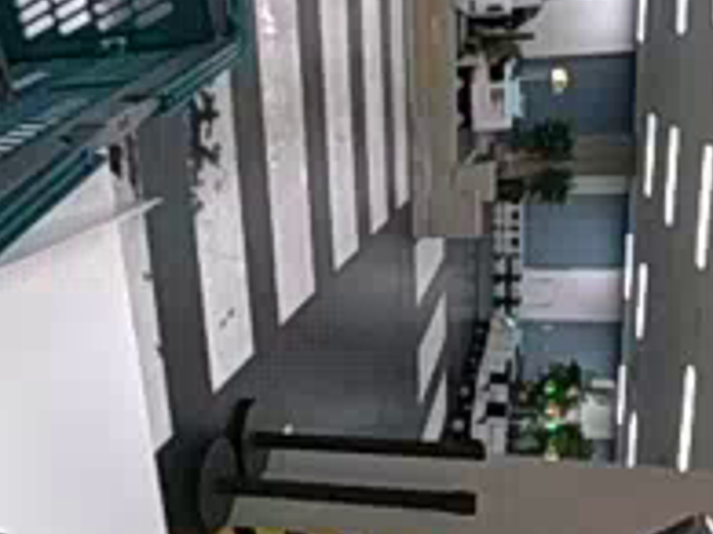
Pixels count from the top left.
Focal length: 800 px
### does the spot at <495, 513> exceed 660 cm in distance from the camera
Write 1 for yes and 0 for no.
0

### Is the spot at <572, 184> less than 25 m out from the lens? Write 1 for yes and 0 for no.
1

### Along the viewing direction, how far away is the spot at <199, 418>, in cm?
around 256.6 cm

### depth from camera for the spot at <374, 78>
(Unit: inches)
around 204.4 in

